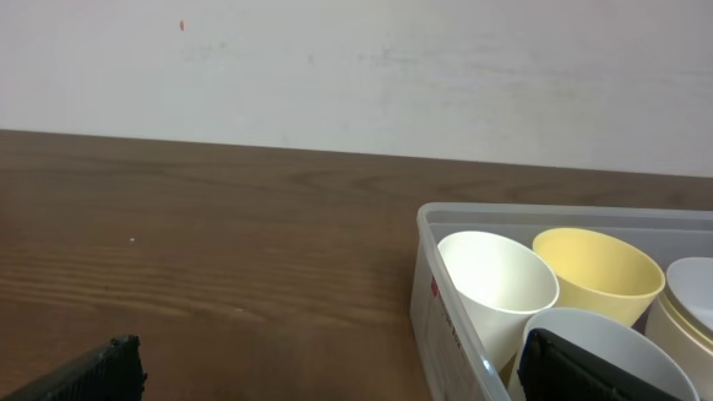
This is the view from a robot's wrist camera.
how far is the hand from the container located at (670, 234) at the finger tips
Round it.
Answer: 14 inches
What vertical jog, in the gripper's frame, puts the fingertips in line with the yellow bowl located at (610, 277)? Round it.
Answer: down: 4 inches
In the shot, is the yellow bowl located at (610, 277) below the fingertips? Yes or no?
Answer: no
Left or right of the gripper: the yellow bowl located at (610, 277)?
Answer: right
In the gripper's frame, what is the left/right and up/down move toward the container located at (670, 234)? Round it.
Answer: right: 11 inches / down: 3 inches
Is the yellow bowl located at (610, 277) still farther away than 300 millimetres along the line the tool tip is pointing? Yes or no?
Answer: no
